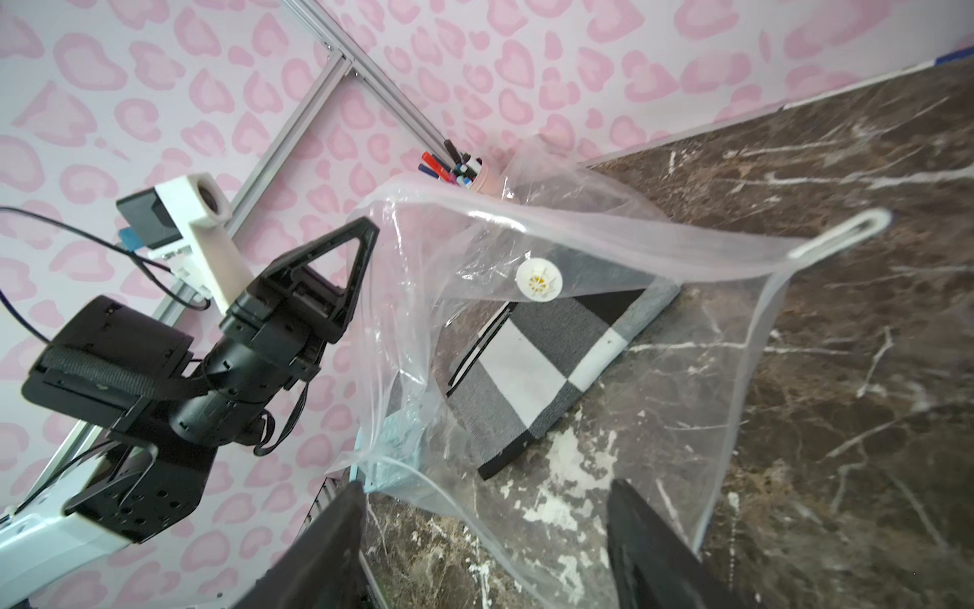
Along the approach direction, how far is the checked blanket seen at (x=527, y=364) past the fingertips in meters? A rough figure will do. -> 0.31 metres
Q: lateral offset of the checked blanket from the end effector's fingertips. I need it in meters. A rough figure will do. -> right 0.06 metres
